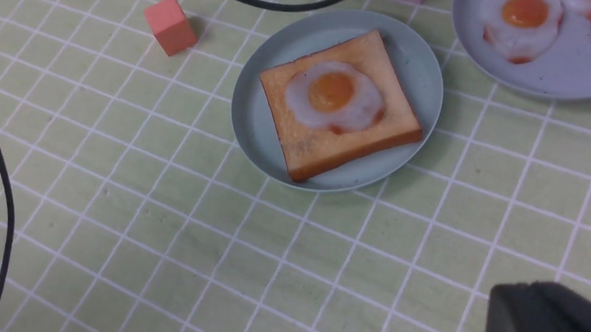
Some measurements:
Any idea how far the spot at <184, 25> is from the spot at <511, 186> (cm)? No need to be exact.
Approximately 34 cm
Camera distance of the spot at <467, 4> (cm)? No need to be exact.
Approximately 55 cm
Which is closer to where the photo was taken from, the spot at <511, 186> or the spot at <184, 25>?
The spot at <511, 186>
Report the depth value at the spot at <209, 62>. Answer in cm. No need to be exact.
Approximately 60 cm
